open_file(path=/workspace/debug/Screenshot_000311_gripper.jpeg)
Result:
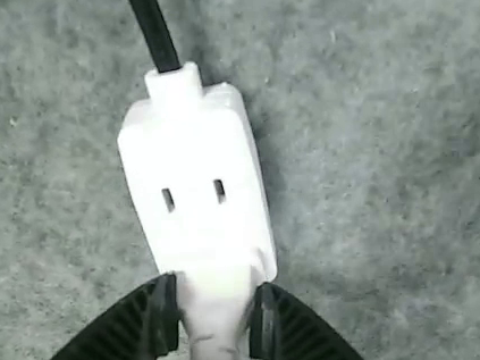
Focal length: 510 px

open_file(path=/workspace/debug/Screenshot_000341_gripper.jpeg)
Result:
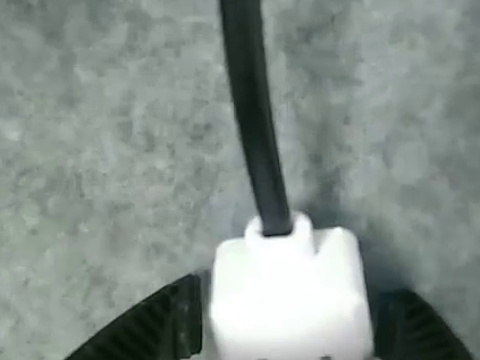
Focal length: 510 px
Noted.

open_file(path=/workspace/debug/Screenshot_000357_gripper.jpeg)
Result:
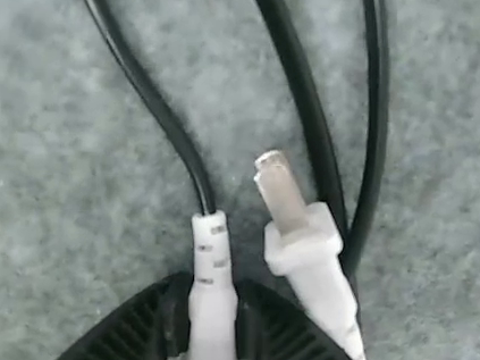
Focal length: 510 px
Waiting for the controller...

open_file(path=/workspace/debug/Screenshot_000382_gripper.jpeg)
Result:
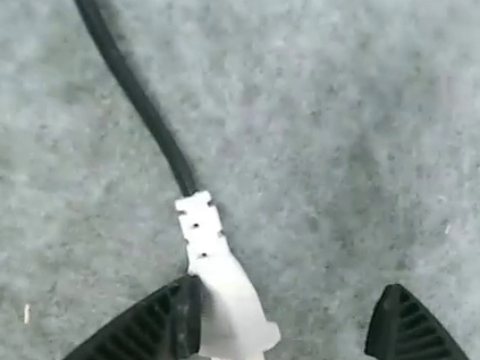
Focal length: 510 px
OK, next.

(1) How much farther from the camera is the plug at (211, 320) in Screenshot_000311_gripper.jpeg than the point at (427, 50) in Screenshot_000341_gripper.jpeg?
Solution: 2.4cm
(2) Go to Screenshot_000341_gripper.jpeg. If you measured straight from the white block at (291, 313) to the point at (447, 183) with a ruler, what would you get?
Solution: 4.1cm
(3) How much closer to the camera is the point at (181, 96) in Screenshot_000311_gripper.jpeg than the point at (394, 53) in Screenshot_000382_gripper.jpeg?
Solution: 2.6cm
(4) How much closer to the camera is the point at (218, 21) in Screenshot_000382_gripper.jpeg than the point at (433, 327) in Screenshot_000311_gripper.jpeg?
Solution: 2.6cm
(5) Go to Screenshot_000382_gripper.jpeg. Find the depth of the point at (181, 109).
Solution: 11.9cm
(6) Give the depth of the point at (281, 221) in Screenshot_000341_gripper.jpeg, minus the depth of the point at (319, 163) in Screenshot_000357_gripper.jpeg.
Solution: -2.1cm
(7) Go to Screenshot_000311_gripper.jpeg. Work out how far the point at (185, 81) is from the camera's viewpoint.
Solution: 10.5cm
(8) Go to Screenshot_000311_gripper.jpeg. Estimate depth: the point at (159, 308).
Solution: 10.9cm
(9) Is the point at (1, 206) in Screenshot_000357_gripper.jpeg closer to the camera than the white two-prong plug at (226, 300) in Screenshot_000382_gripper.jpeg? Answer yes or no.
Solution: yes
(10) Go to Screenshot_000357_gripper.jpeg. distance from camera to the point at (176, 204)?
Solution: 11.0cm
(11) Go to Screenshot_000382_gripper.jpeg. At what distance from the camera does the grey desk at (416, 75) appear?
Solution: 13.5cm
